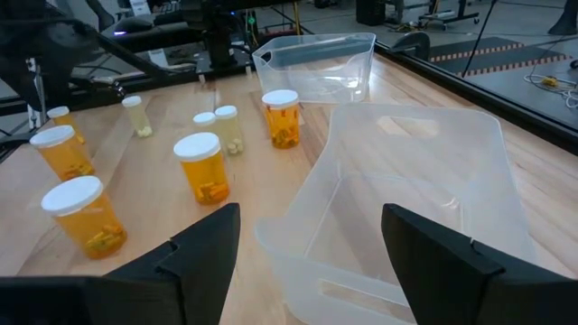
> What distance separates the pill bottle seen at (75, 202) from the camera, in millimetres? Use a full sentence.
Looking through the camera, the pill bottle seen at (75, 202) is about 231 millimetres away.
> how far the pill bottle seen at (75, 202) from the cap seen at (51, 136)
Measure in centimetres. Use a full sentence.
The estimated distance from the cap seen at (51, 136) to the pill bottle seen at (75, 202) is 17.1 centimetres.
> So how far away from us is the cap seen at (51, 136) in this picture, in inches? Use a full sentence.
The cap seen at (51, 136) is at a depth of 13.5 inches.
